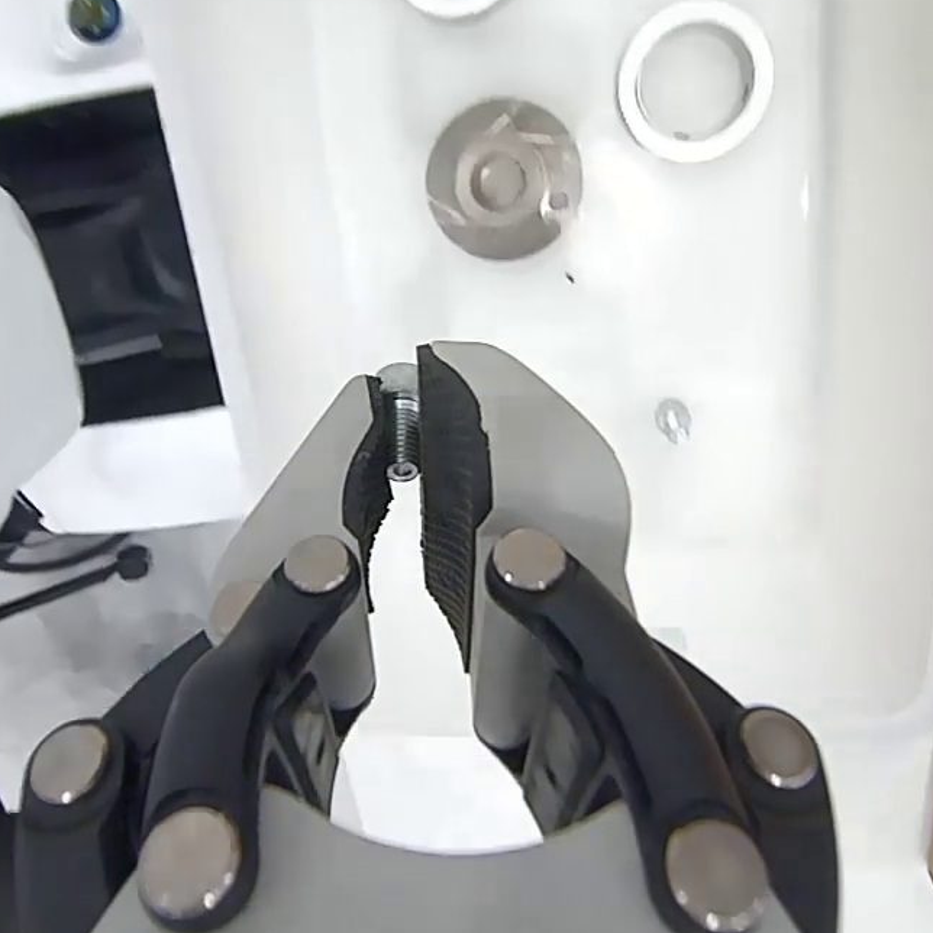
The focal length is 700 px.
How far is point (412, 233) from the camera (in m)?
0.265
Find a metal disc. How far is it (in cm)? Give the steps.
Position in the image: (503, 174)
Endpoints: (503, 97), (503, 261)
Size in pixels = 261 - 97 = 164 px
Physical size: about 5.6 cm
Distance from the camera = focal length * physical size / size in pixels = 700 * 5.6 / 164 = 23.9 cm
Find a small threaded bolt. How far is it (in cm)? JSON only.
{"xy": [396, 429], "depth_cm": 12.5}
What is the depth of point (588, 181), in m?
0.247
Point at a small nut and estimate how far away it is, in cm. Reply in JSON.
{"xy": [674, 416], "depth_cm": 26.8}
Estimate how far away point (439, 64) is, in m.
0.243
